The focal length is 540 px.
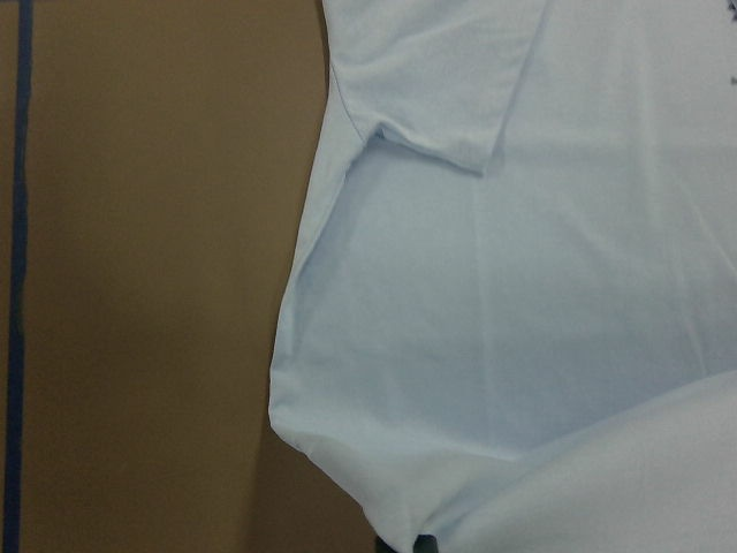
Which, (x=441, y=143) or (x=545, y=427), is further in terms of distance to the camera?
(x=441, y=143)

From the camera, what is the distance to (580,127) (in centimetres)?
37.4

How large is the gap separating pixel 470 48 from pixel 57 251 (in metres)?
0.31

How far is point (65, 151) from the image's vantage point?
0.36 metres

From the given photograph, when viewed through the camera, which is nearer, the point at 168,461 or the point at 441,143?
the point at 168,461

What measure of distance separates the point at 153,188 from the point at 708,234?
0.38m

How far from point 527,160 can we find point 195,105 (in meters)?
0.23

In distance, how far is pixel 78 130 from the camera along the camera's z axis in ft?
1.18

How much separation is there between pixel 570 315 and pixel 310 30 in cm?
26.6

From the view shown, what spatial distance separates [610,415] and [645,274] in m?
0.10

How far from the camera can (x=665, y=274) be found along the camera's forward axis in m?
0.36

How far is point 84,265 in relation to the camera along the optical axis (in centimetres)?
34.7

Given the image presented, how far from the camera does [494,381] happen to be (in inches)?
13.69

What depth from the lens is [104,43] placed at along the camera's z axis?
369 millimetres

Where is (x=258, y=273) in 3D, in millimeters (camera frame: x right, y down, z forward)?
(-73, -4, 352)

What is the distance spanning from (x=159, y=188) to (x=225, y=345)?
0.373ft

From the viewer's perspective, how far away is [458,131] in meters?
0.37

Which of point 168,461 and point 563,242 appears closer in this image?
point 168,461

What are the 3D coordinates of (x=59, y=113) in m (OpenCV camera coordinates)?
(-0.209, -0.112, 0.361)

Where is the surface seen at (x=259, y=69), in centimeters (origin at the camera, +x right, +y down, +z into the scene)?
(-7.6, -14.6, 37.1)

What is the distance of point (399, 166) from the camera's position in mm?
366
